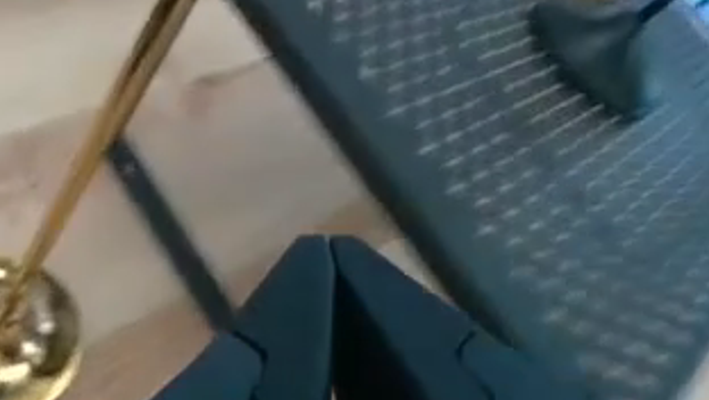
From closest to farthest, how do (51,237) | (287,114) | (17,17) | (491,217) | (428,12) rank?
(51,237) → (491,217) → (428,12) → (17,17) → (287,114)

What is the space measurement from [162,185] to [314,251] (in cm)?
28.0

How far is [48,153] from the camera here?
1.095ft

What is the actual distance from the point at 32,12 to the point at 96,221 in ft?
0.420

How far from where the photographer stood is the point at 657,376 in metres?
0.259

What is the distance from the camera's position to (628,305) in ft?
0.889

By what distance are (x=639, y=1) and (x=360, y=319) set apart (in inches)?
16.09

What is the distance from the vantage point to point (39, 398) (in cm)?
27.2

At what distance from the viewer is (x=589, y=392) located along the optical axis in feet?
0.774

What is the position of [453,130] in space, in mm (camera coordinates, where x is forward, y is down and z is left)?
(270, -25, -35)

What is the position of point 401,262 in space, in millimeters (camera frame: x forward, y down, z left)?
(425, 34, -25)

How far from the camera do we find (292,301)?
0.269ft

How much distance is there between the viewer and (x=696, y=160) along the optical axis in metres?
0.364

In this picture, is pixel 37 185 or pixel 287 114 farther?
pixel 287 114

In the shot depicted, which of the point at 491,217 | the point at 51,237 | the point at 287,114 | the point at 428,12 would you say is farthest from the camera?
the point at 287,114

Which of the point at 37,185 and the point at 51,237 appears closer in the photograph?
the point at 51,237

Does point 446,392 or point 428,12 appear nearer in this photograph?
point 446,392

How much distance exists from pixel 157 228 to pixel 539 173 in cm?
17.7

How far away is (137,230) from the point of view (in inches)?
13.46

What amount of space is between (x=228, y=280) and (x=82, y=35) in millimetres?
157

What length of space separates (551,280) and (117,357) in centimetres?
17.6

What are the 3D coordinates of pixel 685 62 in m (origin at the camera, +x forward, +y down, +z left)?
(0.426, -0.077, -0.181)

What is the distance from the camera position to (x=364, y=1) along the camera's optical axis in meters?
0.282
